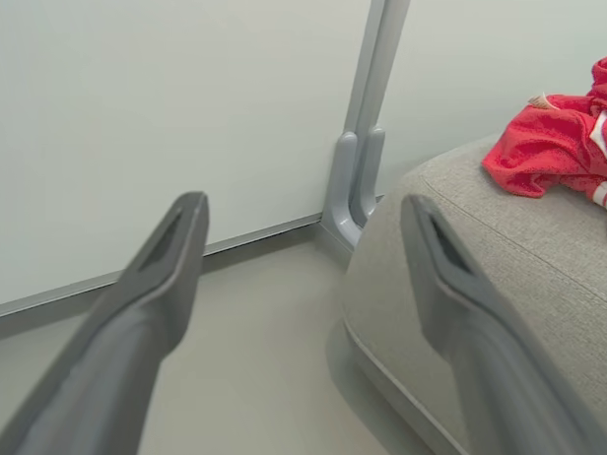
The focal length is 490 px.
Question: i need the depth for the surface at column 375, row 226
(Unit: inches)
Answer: It's about 21.7 in away.

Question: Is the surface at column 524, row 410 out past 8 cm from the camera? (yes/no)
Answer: No.

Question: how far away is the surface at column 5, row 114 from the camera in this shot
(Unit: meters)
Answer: The camera is 0.470 m from the surface at column 5, row 114.

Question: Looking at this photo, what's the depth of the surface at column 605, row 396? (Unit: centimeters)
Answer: About 37.6 cm.

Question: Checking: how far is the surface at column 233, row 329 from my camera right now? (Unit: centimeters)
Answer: Around 72.0 cm.

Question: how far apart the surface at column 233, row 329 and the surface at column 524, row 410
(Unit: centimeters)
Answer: Best guess: 67.9 cm.

